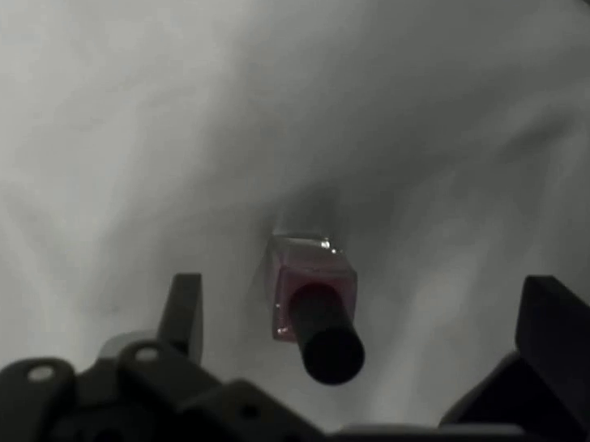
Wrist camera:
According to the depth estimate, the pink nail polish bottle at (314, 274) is 190 mm from the camera.
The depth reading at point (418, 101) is 227 mm.
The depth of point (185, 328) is 127 mm.
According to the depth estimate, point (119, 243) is 226 mm from the camera.
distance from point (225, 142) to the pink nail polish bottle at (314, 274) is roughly 66 mm
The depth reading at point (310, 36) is 218 mm.
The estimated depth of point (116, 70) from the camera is 215 mm.
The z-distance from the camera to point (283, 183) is 228 mm.
